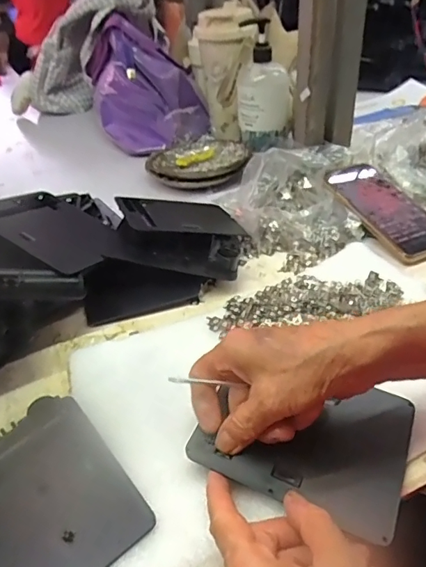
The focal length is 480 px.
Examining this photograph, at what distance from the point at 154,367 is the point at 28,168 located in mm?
509

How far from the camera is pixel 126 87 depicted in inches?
28.58

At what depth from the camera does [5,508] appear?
1.010 feet

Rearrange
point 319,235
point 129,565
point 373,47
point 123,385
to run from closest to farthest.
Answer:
point 129,565, point 123,385, point 319,235, point 373,47

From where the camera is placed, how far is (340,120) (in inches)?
24.37

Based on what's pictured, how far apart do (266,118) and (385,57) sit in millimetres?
468

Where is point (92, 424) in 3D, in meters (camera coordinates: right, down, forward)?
(-0.087, 0.102, 0.341)

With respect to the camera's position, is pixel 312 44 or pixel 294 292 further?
pixel 312 44

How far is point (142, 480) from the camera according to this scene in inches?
12.28

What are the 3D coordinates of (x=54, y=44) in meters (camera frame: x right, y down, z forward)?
(-0.278, -0.418, 0.836)

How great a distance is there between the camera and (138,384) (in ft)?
1.249

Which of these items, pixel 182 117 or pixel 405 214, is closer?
pixel 405 214

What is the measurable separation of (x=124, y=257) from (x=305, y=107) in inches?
12.43

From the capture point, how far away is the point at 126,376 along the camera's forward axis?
387 mm

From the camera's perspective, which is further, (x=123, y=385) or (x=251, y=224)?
(x=251, y=224)

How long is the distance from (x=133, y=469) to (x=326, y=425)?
142 mm

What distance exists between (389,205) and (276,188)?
0.135 meters

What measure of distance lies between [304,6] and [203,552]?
55.6 centimetres

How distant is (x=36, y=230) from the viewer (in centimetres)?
45.8

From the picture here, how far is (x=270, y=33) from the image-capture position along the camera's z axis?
778mm

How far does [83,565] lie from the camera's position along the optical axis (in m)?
0.277

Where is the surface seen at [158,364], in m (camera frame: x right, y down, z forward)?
(-0.046, 0.068, 0.400)

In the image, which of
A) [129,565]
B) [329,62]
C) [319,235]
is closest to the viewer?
[129,565]
